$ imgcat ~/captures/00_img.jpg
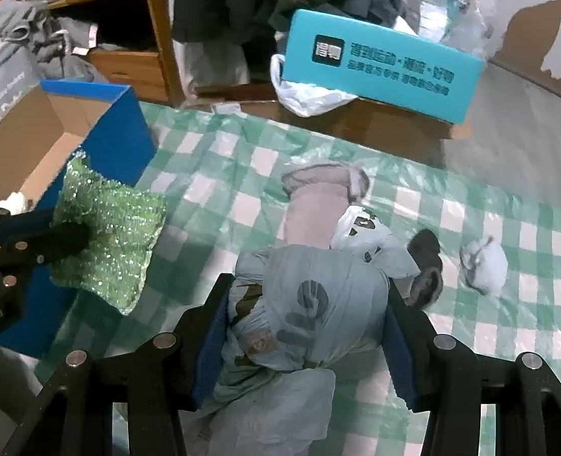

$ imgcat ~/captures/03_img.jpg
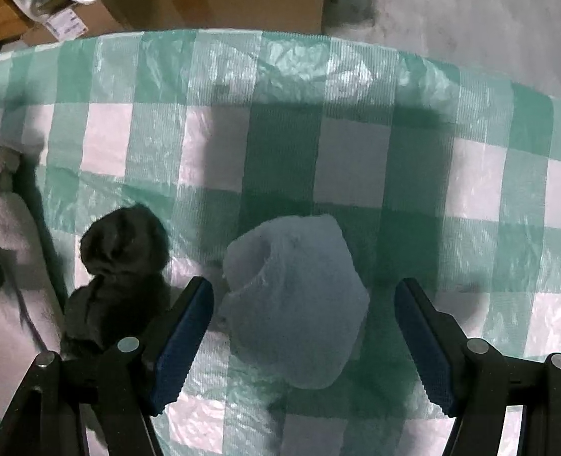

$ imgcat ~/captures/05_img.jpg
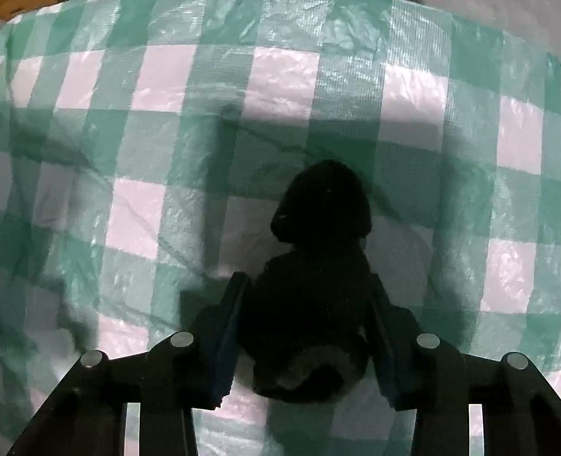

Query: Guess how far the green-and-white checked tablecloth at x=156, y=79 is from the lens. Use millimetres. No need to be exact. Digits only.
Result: 131
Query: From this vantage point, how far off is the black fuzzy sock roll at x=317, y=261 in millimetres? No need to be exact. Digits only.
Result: 101
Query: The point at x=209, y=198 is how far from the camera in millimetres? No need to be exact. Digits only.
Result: 131
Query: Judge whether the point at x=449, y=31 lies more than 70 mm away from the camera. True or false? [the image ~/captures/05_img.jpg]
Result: true
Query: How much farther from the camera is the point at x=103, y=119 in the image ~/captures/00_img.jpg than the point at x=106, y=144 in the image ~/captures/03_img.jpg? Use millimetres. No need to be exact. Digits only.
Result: 135
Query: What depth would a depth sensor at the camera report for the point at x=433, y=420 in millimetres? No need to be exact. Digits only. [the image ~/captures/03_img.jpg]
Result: 122
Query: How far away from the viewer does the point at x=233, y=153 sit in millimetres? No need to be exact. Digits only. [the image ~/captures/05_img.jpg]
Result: 130
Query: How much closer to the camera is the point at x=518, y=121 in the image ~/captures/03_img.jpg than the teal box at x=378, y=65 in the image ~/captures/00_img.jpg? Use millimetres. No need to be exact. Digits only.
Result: 344
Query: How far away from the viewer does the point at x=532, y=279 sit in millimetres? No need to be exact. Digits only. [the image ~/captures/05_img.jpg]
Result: 113
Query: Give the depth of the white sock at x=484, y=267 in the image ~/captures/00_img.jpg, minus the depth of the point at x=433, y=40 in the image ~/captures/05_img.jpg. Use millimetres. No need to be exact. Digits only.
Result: 160
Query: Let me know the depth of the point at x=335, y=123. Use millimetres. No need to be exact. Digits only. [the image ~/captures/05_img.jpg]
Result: 124
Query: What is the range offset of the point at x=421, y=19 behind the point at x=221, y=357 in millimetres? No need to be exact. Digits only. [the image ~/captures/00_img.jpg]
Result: 318
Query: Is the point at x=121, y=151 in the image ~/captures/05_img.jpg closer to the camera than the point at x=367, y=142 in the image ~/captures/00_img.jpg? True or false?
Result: true
